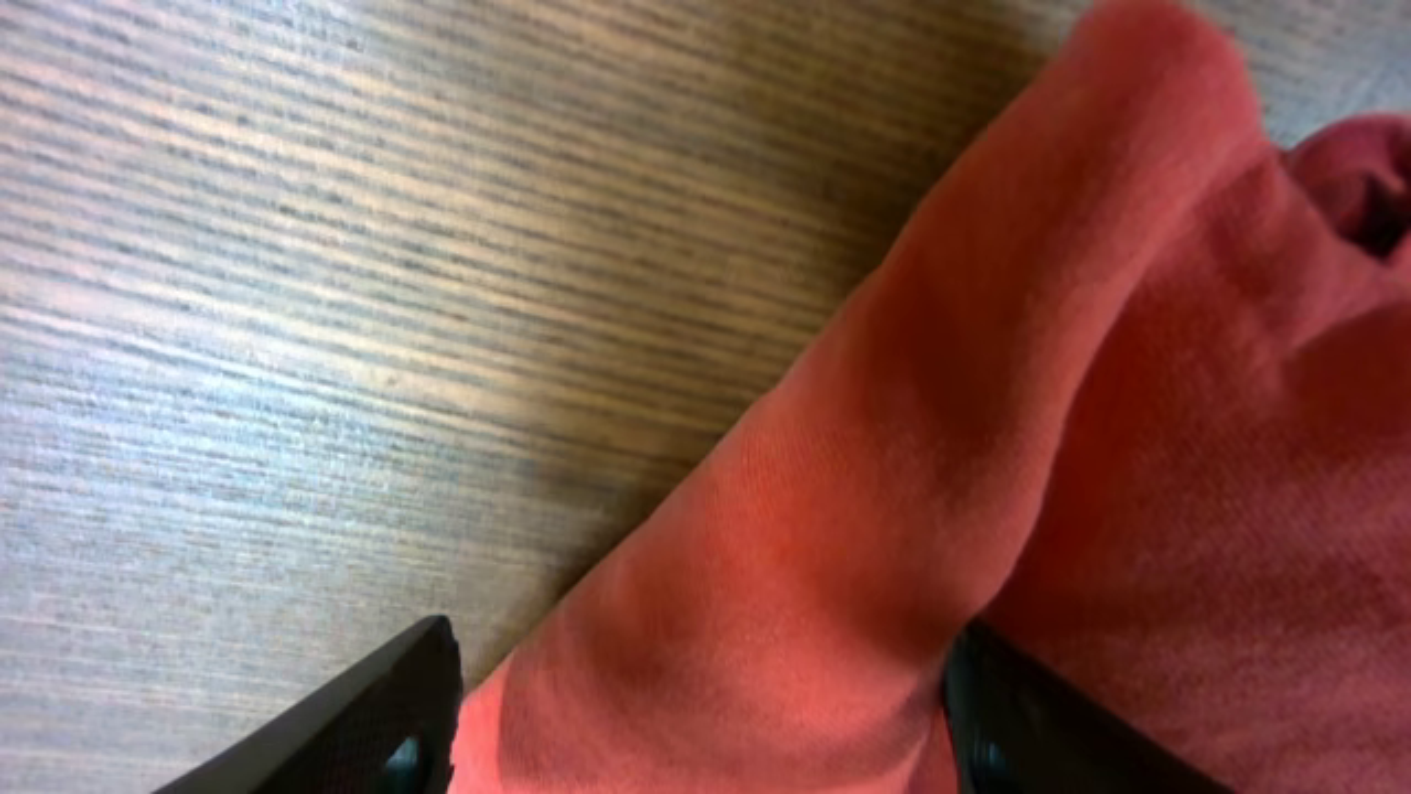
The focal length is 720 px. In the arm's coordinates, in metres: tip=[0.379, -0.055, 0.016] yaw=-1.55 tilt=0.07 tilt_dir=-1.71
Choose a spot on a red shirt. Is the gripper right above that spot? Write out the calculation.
Red shirt: at (993, 444)
Spot straight below the gripper: (700, 651)
Offset right in the picture ≈ 0.033 m
Offset up in the picture ≈ 0.032 m
Picture right, in the arm's axes = (cos(yaw), sin(yaw)) = (cos(-1.55), sin(-1.55)) = (0.021, -1.000)
Picture up, in the arm's axes = (-sin(yaw), cos(yaw)) = (1.000, 0.021)
Move = offset right × picture right + offset up × picture up = 0.033 × (0.021, -1.000) + 0.032 × (1.000, 0.021) = (0.033, -0.032) m
Goal = tip + move = (0.379, -0.055) + (0.033, -0.032) = (0.412, -0.087) m
Distance to move = √(0.033² + (-0.032)²) = 0.046 m
Lined up (within 0.02 m)? 0.046 ≥ 0.02, so no
